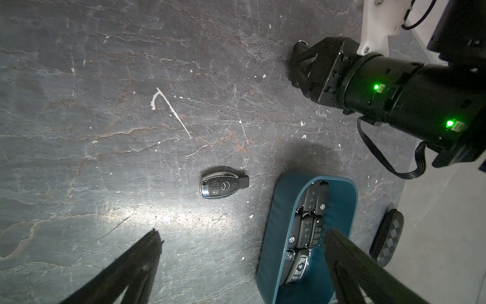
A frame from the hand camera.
[request] Relative to the gripper, how far over to the left or right is the black car key at column 318, row 225? Use cm. Digits only. Positive means right.
[reply] +15.4
